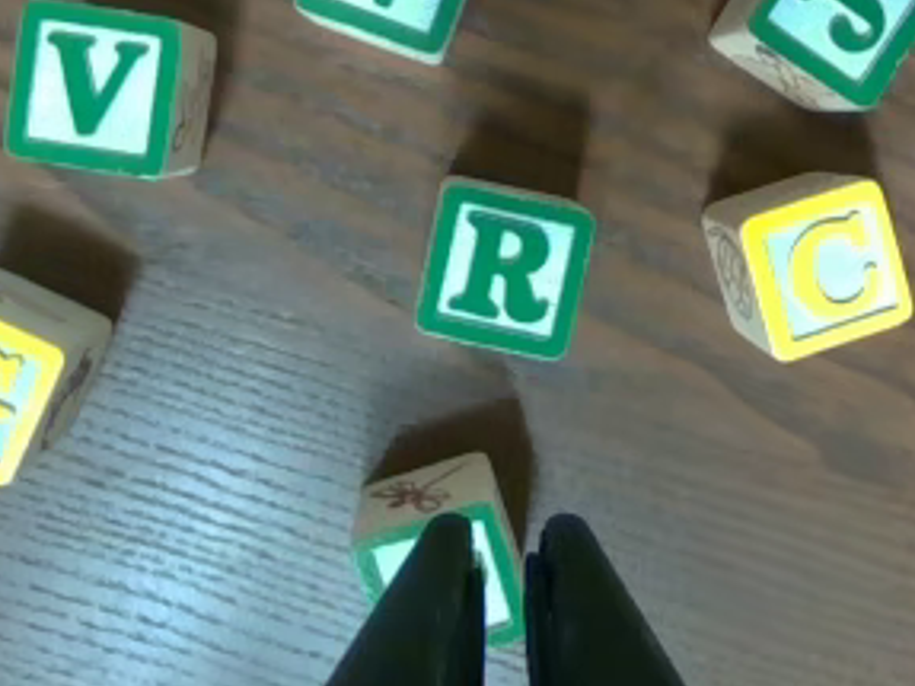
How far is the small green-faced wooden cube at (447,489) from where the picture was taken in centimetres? 21.5
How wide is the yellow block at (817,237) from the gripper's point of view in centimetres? 2.8
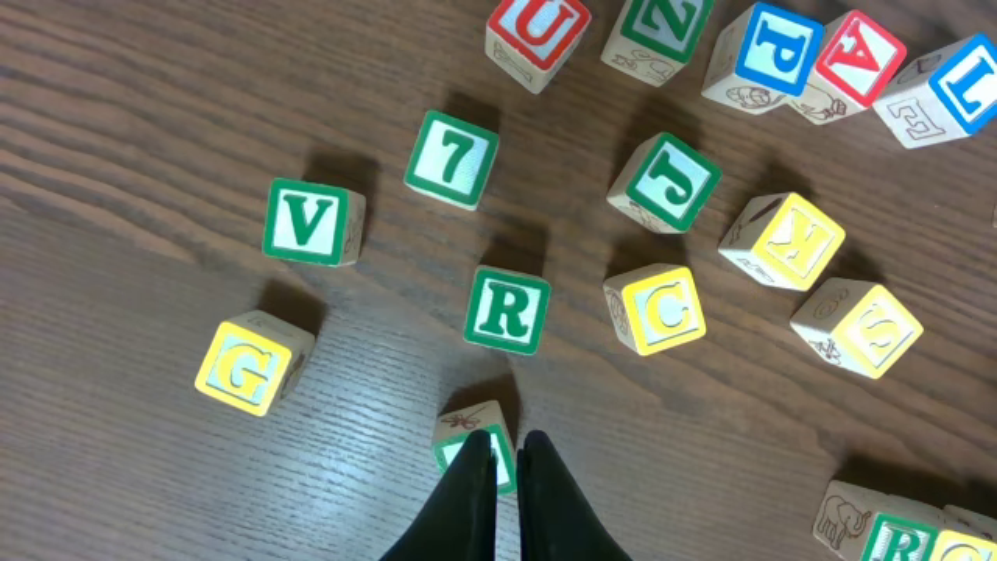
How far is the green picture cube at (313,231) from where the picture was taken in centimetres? 19.2
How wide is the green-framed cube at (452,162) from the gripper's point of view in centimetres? 3.0
